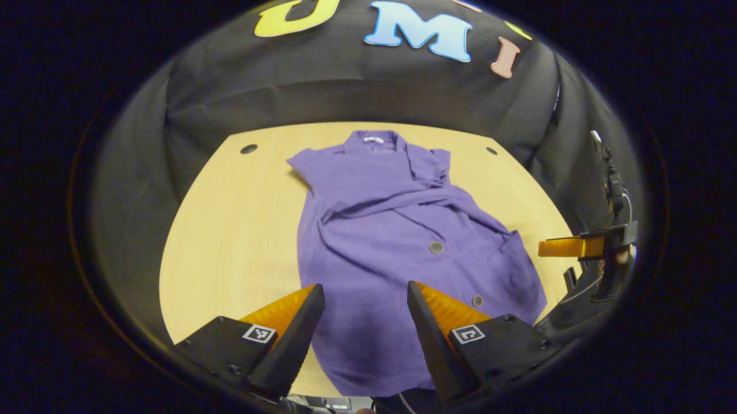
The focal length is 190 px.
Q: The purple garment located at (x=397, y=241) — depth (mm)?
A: 284 mm
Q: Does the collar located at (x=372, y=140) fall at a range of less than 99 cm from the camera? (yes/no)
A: Yes
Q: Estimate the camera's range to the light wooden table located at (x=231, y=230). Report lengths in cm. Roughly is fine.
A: 28 cm
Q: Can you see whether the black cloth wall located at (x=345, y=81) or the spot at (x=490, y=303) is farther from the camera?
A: The black cloth wall located at (x=345, y=81)
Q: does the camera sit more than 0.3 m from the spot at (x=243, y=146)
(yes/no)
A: Yes
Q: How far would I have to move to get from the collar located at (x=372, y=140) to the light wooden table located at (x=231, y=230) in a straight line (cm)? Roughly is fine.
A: 44 cm
